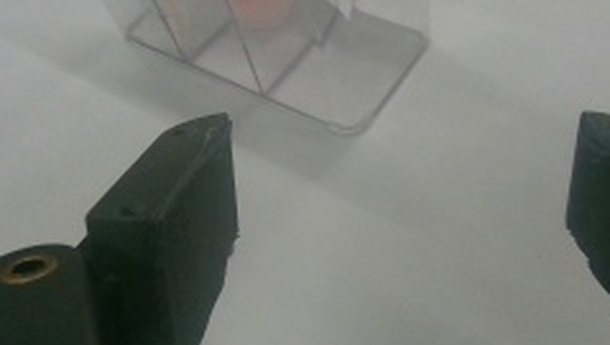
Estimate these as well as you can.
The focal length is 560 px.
Distance between pixel [266, 126] and pixel [322, 49] please
(1) 14 millimetres
(2) 52 millimetres
(3) 7 millimetres
(4) 27 millimetres
2
Using depth, how far is pixel [213, 8] from pixel [453, 297]?
(1) 120 millimetres
(2) 208 millimetres
1
Estimate the camera's range to pixel [266, 126].
(1) 210 millimetres
(2) 109 millimetres
(3) 405 millimetres
(4) 784 millimetres
1
